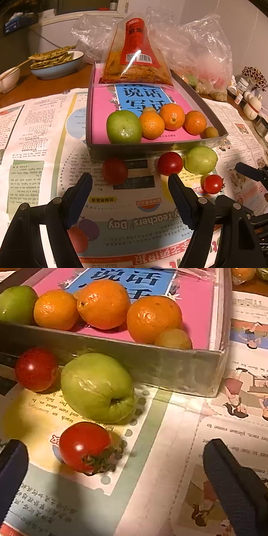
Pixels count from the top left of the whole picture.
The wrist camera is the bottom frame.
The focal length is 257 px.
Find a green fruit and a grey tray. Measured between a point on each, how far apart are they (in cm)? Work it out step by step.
Green fruit: at (98, 387), depth ≈ 14.0 cm
Grey tray: at (162, 364), depth ≈ 15.9 cm
Difference in the image plane ≈ 4.1 cm
Depth difference = 15.9 - 14.0 = 1.9 cm
Distance = √(difference in the image plane² + depth difference²) = √(4.1² + 1.9²) = 4.5 cm
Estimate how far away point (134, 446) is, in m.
0.150
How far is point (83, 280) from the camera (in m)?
0.293
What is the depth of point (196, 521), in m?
0.113
